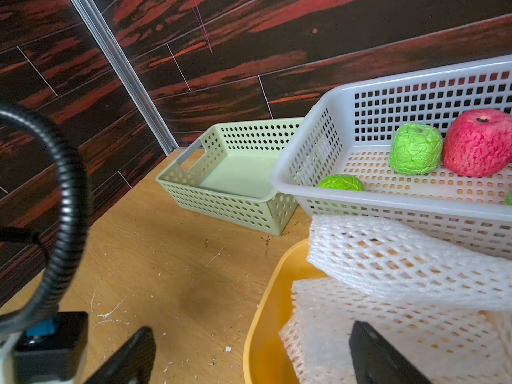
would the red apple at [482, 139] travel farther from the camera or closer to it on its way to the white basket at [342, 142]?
farther
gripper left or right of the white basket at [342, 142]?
left
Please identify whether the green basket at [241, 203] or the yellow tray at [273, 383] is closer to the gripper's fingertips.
the yellow tray
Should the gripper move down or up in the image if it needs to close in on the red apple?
up
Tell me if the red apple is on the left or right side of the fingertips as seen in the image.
right
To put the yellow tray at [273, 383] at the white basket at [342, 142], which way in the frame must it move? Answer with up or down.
up
